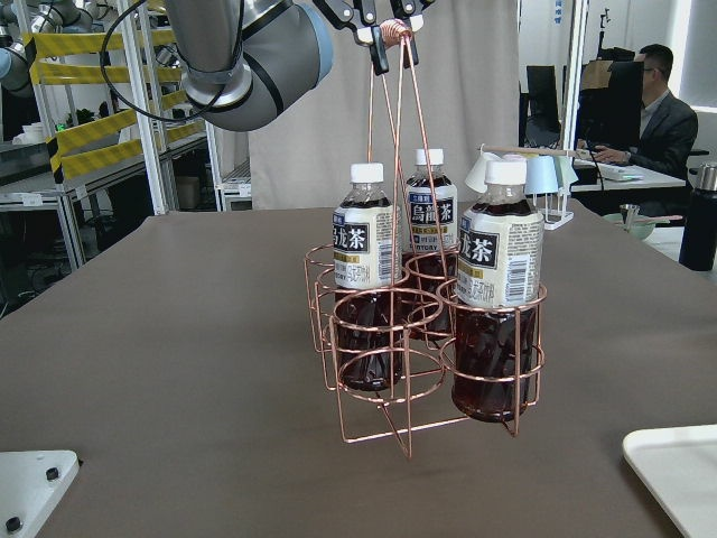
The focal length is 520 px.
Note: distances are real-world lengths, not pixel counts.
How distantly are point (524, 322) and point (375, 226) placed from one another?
143 millimetres

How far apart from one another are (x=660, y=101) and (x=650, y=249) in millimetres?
2006

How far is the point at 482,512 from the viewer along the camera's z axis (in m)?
0.444

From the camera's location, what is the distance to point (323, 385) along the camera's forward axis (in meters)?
0.639

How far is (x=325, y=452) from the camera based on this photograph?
0.524 m

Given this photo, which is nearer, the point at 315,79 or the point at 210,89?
the point at 210,89

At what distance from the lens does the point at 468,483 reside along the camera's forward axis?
0.475 meters

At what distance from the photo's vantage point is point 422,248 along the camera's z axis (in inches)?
22.51

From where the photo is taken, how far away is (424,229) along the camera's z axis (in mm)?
570

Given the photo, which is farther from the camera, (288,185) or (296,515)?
(288,185)

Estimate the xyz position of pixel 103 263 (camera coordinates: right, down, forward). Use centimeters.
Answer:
(-55.3, -0.7, 111.7)

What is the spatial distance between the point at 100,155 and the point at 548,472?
8.124ft

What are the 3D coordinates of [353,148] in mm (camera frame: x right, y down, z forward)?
(-25, -468, 2042)

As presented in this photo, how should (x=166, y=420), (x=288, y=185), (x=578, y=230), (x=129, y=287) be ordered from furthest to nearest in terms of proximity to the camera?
(x=288, y=185)
(x=578, y=230)
(x=129, y=287)
(x=166, y=420)

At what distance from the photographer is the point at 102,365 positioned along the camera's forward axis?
0.705 m

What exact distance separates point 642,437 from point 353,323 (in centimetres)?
31.6

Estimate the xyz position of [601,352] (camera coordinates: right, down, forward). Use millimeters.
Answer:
(318, 112, 683)

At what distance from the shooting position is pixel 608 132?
214.5 centimetres

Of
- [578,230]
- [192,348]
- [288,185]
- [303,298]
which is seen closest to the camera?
[192,348]

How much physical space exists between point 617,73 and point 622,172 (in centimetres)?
40.4

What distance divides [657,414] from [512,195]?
1.174 feet

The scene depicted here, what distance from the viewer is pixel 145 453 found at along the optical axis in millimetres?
533

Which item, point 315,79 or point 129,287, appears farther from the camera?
point 129,287
